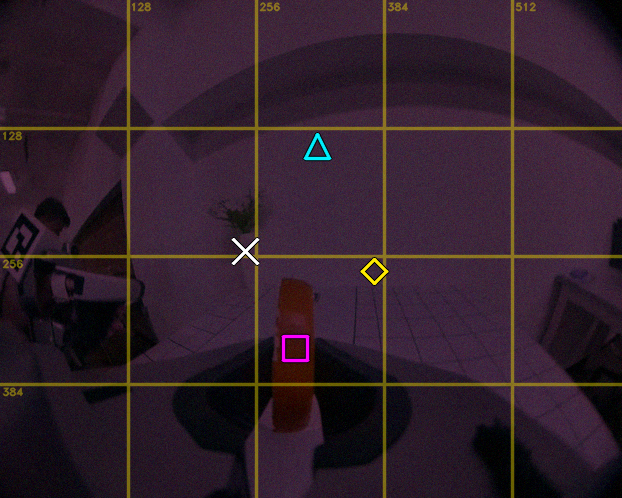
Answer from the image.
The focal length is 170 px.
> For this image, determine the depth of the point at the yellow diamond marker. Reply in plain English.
From where the picture was taken, the point at the yellow diamond marker is about 518 mm away.
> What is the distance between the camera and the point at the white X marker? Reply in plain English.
Seen from the camera, the point at the white X marker lies at a depth of 572 mm.
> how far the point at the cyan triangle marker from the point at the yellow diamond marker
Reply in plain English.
The point at the cyan triangle marker and the point at the yellow diamond marker sit about 424 mm from each other.
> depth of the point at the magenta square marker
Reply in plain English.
The depth of the point at the magenta square marker is 86 mm.
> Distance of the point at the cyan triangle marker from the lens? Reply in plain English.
From where the picture was taken, the point at the cyan triangle marker is about 494 mm away.
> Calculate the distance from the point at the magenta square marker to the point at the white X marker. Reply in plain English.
The point at the magenta square marker and the point at the white X marker are 534 mm apart.
